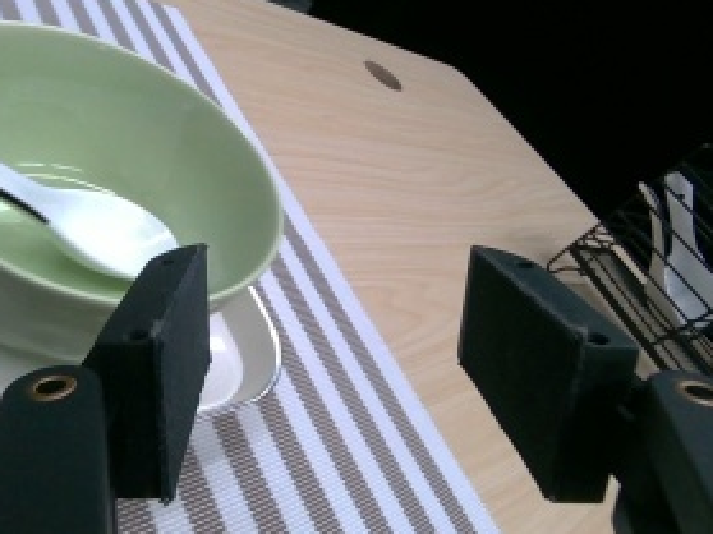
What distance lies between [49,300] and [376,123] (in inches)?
15.65

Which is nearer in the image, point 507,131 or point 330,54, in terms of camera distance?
point 330,54

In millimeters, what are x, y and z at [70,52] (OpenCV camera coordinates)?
(-102, -77, 184)

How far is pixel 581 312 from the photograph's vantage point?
81mm

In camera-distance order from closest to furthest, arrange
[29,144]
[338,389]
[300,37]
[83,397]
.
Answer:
[83,397] < [29,144] < [338,389] < [300,37]

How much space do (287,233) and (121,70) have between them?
0.13 meters

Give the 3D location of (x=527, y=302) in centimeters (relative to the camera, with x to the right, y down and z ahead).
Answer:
(2.5, 0.5, 8.6)

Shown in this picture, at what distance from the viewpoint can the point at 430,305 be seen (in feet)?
1.14

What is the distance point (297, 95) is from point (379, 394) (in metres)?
0.26

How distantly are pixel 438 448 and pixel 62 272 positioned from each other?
0.18m

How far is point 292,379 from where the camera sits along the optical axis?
24.0cm

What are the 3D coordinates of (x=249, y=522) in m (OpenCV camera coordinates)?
(-0.037, 0.087, 0.187)

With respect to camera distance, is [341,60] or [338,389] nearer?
[338,389]

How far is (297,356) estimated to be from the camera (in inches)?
9.85

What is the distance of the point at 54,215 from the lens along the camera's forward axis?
160mm

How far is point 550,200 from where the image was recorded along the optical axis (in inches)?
25.47

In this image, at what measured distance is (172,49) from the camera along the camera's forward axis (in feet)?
1.17

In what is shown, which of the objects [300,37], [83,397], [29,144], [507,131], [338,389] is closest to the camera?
[83,397]

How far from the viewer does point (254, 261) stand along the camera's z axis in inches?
7.01

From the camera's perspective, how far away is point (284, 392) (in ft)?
0.76

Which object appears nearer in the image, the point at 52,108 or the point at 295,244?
the point at 52,108

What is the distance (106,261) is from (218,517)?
93 mm

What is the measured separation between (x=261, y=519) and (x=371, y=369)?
0.10m
